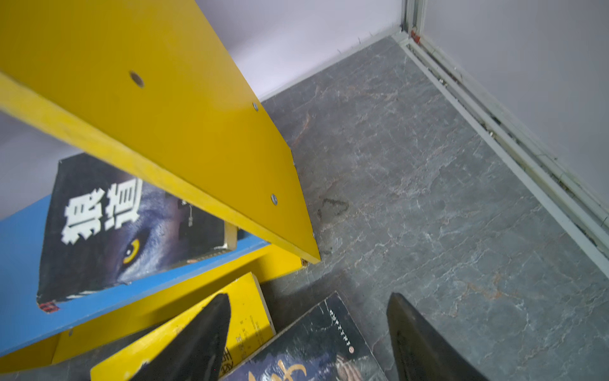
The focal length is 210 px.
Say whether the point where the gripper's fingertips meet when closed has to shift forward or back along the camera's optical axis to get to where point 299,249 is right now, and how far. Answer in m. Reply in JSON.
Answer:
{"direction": "forward", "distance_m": 0.136}

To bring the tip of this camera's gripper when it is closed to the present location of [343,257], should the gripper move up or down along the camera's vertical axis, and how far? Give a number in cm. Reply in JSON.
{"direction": "down", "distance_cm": 4.5}

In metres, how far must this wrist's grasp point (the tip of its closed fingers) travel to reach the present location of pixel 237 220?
0.07

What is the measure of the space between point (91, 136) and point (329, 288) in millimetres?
280

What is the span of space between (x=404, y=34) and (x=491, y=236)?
1.369 feet

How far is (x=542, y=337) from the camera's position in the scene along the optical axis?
21.1cm

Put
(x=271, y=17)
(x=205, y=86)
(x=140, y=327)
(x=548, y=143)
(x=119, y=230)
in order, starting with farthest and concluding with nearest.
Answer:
(x=271, y=17) → (x=140, y=327) → (x=548, y=143) → (x=119, y=230) → (x=205, y=86)

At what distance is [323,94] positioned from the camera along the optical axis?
17.26 inches

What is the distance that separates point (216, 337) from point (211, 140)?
0.10 meters

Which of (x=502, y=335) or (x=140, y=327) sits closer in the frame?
(x=502, y=335)

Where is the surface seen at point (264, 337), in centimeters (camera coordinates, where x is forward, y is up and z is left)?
(25.1, -16.9, 5.0)

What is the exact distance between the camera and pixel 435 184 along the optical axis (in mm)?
300

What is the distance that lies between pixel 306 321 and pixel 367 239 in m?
0.13

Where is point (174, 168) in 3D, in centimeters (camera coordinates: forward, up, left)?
(9.9, 0.7, 6.2)

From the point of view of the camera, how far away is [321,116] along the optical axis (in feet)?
1.37

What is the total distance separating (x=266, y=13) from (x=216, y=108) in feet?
1.11

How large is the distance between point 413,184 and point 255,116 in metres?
0.23

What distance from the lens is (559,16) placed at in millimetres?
227

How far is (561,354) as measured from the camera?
0.20 meters

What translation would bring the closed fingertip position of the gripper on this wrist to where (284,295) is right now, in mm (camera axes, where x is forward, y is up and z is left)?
(207, -97, 32)

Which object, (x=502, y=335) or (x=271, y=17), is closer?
(x=502, y=335)

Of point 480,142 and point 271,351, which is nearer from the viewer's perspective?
point 271,351

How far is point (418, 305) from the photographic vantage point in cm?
25.1

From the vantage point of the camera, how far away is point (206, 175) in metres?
0.12

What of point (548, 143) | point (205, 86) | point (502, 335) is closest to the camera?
point (205, 86)

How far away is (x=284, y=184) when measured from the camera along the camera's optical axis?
267 mm

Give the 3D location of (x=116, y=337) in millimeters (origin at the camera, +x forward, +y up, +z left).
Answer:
(352, -237, 316)
